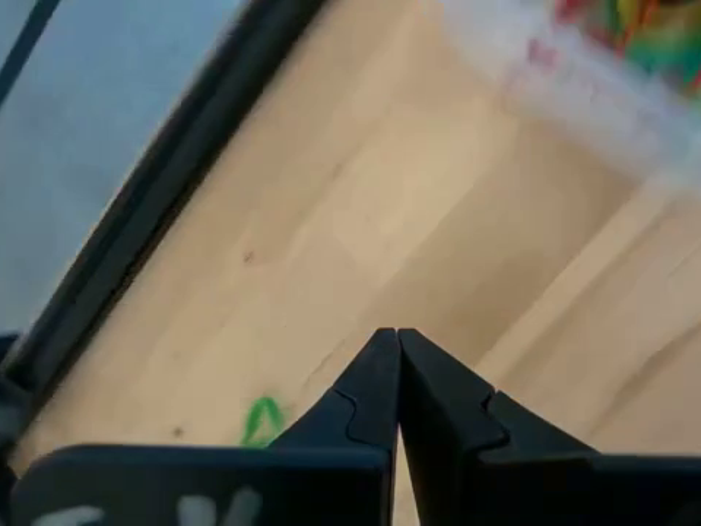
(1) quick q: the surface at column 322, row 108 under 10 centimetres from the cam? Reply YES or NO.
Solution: NO
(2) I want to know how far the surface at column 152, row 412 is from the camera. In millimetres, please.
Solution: It's 219 millimetres away.
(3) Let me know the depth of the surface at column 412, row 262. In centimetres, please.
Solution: 18.8 centimetres.
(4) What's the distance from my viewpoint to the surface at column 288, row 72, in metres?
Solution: I'd say 0.201 metres.
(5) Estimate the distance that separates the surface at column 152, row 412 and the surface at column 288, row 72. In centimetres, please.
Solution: Close to 16.7 centimetres.
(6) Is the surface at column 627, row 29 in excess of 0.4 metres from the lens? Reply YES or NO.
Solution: NO
